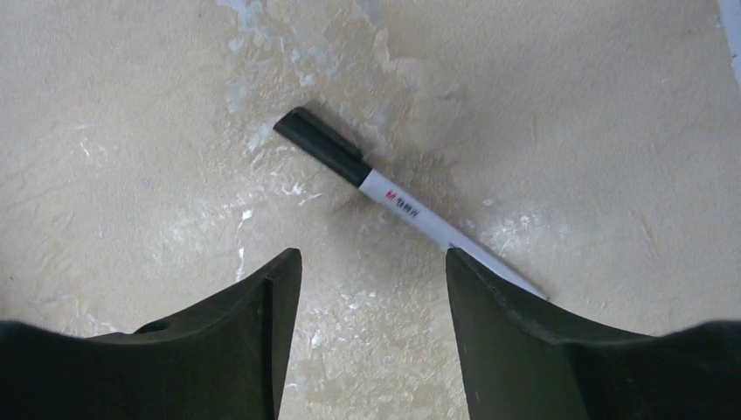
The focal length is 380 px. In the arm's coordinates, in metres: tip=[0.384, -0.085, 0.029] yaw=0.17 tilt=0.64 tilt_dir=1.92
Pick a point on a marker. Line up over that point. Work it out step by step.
Marker: at (411, 210)
Spot straight below the gripper: (379, 238)
Offset right in the image ~ 0.013 m
Offset up in the image ~ 0.013 m
Image right, in the arm's axes = (cos(yaw), sin(yaw)) = (cos(0.17), sin(0.17)) = (0.986, 0.169)
Image up, in the arm's axes = (-sin(yaw), cos(yaw)) = (-0.169, 0.986)
Move = offset right * image right + offset up * image up = 0.013 * (0.986, 0.169) + 0.013 * (-0.169, 0.986) = (0.011, 0.015) m
Goal = tip + move = (0.384, -0.085) + (0.011, 0.015) = (0.395, -0.070) m
Distance to move = sqrt(0.011**2 + 0.015**2) = 0.019 m
Lined up before moving (within 0.02 m)? 0.019 < 0.02, so yes
